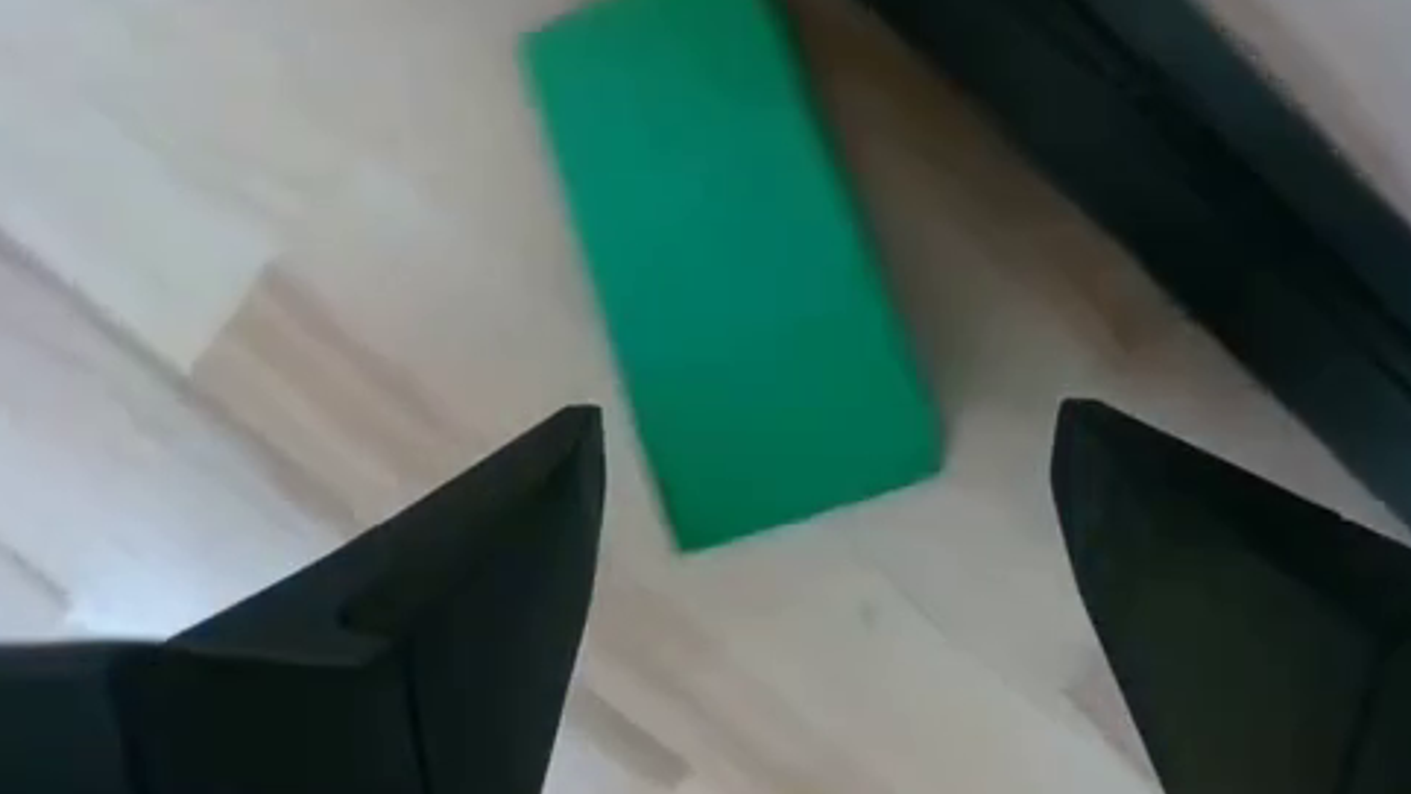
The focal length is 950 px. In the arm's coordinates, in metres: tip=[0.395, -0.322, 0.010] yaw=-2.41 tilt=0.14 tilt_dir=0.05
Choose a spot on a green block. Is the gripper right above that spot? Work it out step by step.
Green block: at (783, 411)
Where the gripper would land: (830, 443)
Error right in the image: about -0.005 m
Error up in the image: about 0.008 m
Image right, in the arm's axes = (cos(yaw), sin(yaw)) = (cos(-2.41), sin(-2.41)) = (-0.744, -0.668)
Image up, in the arm's axes = (-sin(yaw), cos(yaw)) = (0.668, -0.744)
Move = error right * image right + error up * image up = -0.005 * (-0.744, -0.668) + 0.008 * (0.668, -0.744) = (0.009, -0.003) m
Target = tip + move = (0.395, -0.322) + (0.009, -0.003) = (0.404, -0.325) m
Distance to move = sqrt(0.009^2 + (-0.003)^2) = 0.009 m
Lined up (within 0.02 m)? 0.009 < 0.02, so yes
